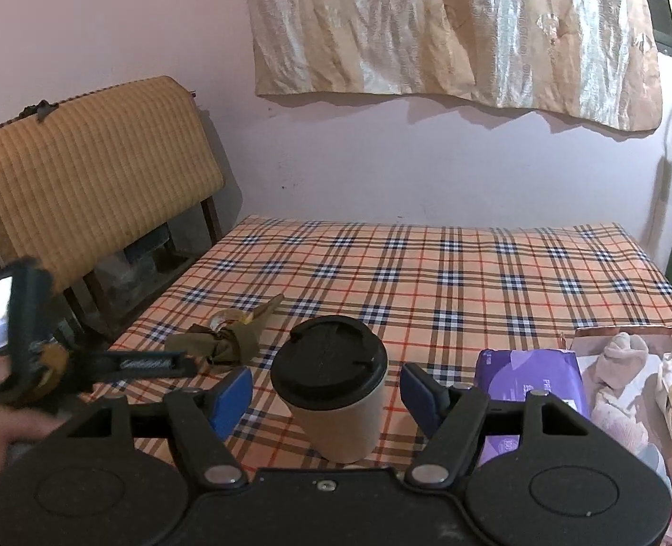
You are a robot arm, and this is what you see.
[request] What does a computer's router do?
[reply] A router passes data between networks, such as a home network and the internet.
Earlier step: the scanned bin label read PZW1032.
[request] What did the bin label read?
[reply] It read PZW1032.
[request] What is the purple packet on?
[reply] The purple packet is on the checked cloth.
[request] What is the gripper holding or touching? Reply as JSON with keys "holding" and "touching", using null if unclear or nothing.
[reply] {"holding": null, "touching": null}
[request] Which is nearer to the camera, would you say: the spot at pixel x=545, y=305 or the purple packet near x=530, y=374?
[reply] purple packet near x=530, y=374
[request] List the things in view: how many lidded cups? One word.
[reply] One
